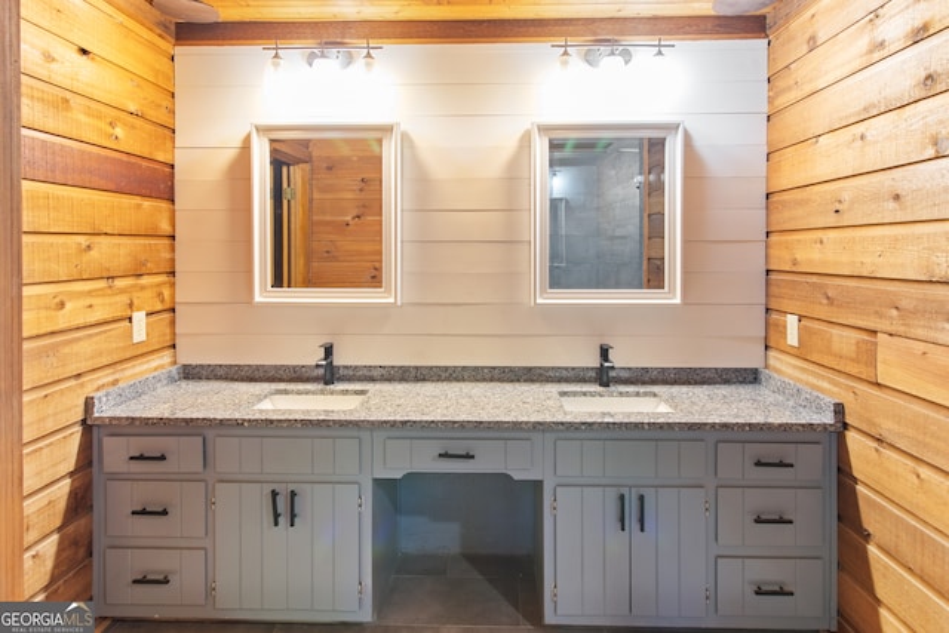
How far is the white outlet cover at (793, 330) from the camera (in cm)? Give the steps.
Edge pixels: (792, 314), (792, 347)
Real span ≈ 12.1 cm
Span in pixels = 347 - 314 = 33 px
Focal length ≈ 630 px
Depth = focal length · real span / span in pixels = 630 · 12.1 / 33 = 231.0 cm
